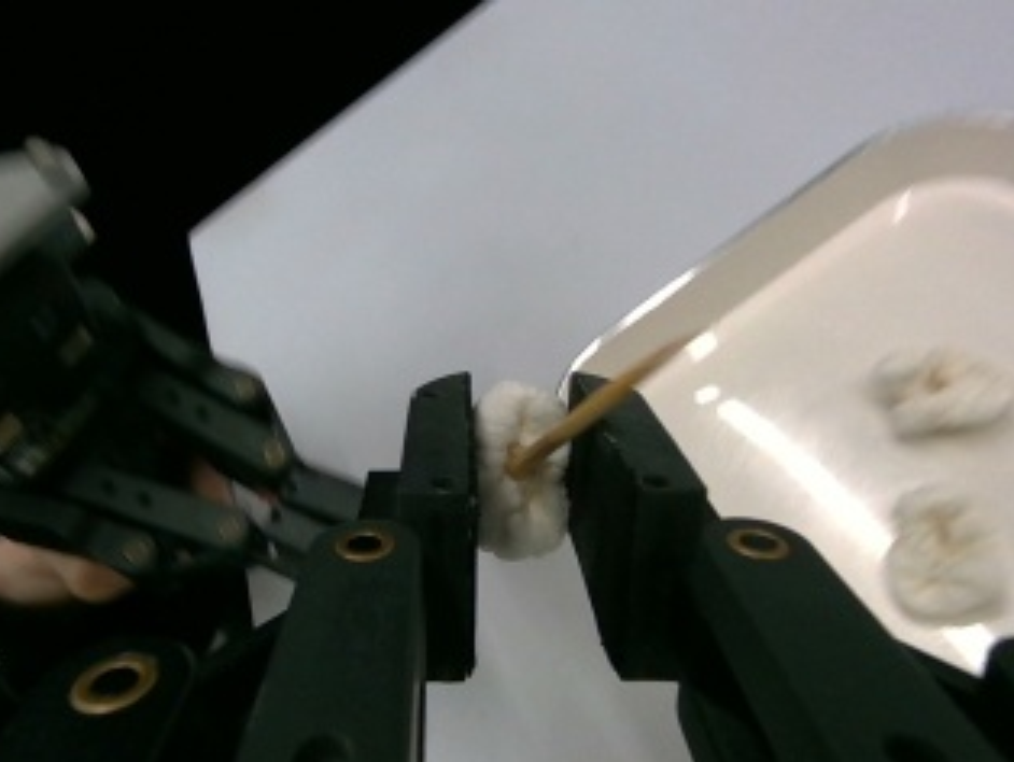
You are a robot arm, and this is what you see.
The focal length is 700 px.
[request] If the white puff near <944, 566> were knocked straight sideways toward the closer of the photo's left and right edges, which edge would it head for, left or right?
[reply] Right
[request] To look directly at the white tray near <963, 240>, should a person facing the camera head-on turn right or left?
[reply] Left
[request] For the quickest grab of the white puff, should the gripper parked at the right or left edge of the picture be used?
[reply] Right
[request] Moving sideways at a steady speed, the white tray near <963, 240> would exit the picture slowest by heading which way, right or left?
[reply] Left
